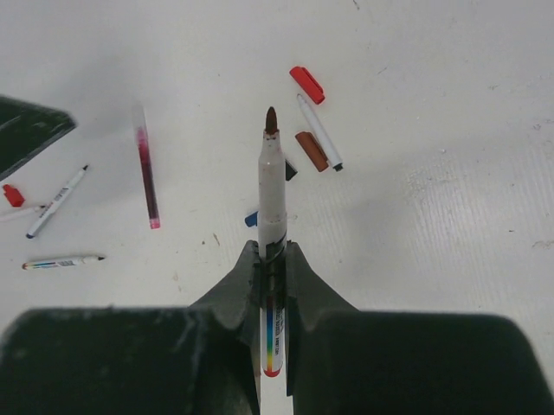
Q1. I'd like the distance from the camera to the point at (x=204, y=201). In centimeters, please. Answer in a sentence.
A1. The camera is separated from the point at (x=204, y=201) by 36 cm.

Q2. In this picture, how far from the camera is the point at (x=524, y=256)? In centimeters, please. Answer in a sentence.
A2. Looking through the camera, the point at (x=524, y=256) is about 27 cm away.

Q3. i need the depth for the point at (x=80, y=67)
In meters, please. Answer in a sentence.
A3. Measured from the camera, the point at (x=80, y=67) is 0.42 m away.

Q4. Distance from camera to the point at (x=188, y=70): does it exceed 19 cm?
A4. Yes

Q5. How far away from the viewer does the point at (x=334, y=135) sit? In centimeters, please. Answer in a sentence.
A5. Seen from the camera, the point at (x=334, y=135) lies at a depth of 32 cm.

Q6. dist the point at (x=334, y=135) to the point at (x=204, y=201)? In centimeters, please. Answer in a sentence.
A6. A straight line from the point at (x=334, y=135) to the point at (x=204, y=201) would be 15 cm long.

